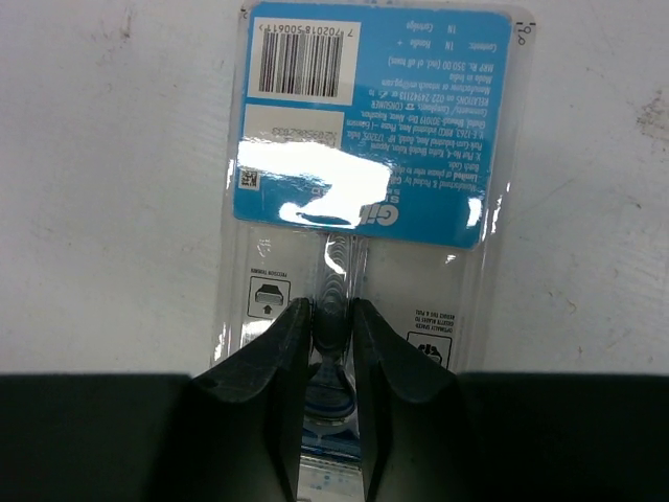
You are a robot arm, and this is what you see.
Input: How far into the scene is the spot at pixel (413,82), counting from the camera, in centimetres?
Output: 12.0 cm
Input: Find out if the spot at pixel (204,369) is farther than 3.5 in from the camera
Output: Yes
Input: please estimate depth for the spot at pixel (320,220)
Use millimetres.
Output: 129 mm
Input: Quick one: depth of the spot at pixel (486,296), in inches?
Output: 5.7 in
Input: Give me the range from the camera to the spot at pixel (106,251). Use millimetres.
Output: 167 mm
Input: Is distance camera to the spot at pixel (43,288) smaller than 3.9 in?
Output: No
